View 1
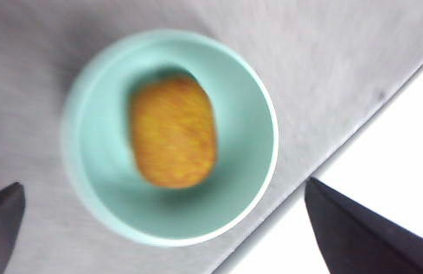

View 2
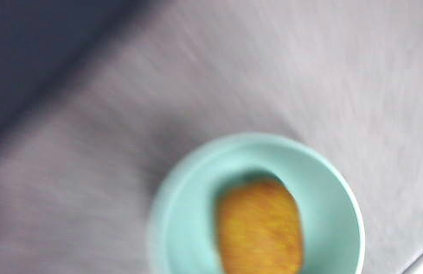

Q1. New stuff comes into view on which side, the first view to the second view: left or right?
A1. left

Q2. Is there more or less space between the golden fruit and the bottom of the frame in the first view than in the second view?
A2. more

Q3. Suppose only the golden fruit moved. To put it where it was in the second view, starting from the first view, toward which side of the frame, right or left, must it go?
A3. right

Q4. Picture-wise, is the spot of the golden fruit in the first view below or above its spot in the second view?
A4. above

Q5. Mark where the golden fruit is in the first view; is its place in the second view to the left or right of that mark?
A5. right

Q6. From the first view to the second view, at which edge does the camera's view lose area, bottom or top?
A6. bottom

